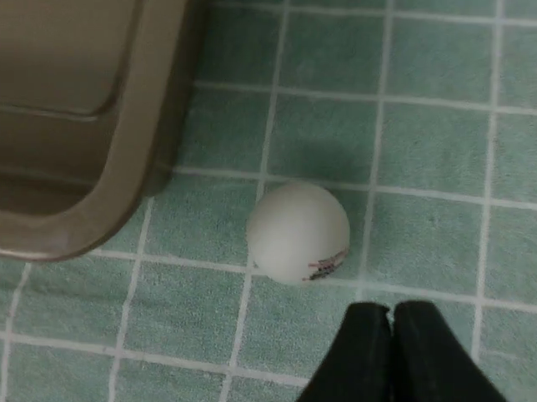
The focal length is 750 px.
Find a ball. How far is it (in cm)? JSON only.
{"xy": [298, 231], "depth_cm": 28.2}
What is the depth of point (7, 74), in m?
0.354
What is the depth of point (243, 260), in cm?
32.1
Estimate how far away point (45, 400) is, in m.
0.315
